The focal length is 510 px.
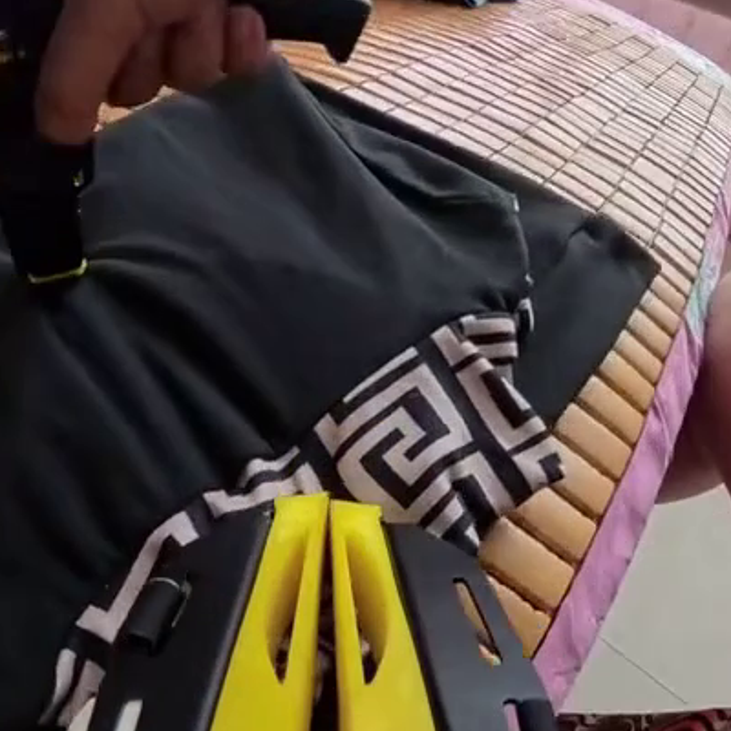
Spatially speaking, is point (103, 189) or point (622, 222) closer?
point (103, 189)

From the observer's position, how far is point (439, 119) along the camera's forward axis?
35.2cm

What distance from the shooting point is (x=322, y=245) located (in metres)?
0.236

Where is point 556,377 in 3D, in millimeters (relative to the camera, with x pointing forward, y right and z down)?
(217, 83, 3)

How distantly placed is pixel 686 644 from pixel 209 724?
0.947m

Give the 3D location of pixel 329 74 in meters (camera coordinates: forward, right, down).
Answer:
(0.376, -0.025, -0.228)

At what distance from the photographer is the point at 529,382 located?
0.212 m

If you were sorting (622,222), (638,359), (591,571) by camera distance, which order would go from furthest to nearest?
(622,222) > (638,359) > (591,571)

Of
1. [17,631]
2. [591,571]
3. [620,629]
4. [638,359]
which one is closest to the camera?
[17,631]

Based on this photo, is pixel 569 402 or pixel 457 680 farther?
pixel 569 402

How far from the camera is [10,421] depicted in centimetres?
16.6

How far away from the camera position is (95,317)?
196 millimetres

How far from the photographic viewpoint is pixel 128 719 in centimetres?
5.7

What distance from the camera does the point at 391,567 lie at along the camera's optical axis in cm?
9.5

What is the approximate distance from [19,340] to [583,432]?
24.1cm

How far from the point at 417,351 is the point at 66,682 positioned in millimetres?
171

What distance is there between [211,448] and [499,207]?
0.641 feet

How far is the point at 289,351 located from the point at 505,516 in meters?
0.102

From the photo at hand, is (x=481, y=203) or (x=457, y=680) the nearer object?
(x=457, y=680)

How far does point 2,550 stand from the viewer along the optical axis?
0.138 meters

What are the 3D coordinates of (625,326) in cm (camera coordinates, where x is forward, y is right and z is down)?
(25.6, 13.6, -2.6)

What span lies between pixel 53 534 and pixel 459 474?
0.140 metres

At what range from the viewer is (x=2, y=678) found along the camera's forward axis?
11.4 cm
